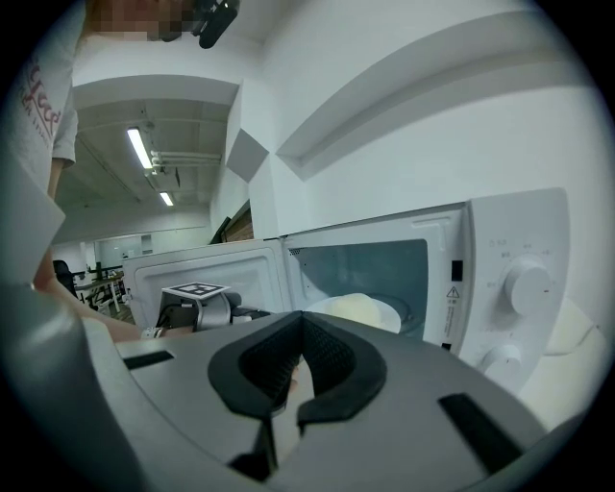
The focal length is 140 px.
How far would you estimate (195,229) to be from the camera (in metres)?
4.747

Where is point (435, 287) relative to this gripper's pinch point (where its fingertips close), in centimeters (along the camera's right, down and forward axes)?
(15.2, -0.1, 2.1)

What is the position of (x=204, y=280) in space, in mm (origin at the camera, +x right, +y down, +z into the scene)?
(-205, 77, 251)

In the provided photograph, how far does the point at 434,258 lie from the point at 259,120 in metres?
0.970

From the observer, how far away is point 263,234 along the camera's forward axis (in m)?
0.853

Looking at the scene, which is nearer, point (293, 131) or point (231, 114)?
point (293, 131)

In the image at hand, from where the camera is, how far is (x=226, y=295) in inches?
6.18

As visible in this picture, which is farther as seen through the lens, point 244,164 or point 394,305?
point 244,164

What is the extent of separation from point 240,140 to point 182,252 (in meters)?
0.750

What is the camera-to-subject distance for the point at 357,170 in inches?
20.89

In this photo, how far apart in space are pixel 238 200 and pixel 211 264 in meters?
1.457

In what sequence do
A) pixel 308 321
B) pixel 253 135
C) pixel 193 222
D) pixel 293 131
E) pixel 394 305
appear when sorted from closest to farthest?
pixel 308 321
pixel 394 305
pixel 293 131
pixel 253 135
pixel 193 222

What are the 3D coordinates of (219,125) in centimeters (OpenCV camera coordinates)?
(-151.8, -203.3, 190.2)

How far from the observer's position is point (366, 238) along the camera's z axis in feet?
0.620

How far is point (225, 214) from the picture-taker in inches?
87.84

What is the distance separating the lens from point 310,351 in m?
0.091

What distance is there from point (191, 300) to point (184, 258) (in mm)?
156

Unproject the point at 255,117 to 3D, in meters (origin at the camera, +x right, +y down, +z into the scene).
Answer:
(-0.289, -0.697, 0.643)

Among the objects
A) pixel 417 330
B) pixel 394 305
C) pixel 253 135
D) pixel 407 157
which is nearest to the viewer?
pixel 417 330

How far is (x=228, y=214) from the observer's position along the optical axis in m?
2.025

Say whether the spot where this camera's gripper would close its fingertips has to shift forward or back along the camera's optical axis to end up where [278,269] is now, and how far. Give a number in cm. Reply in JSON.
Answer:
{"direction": "forward", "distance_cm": 23.2}

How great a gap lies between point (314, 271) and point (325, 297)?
0.086 meters

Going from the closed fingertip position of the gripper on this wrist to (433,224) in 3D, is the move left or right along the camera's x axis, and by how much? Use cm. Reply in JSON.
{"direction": "right", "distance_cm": 14.0}

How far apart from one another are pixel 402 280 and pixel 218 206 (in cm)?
340.6

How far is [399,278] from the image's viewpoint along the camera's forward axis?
382 millimetres

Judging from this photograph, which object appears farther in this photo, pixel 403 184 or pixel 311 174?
pixel 311 174

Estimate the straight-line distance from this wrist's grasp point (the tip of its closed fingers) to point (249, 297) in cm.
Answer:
24.5
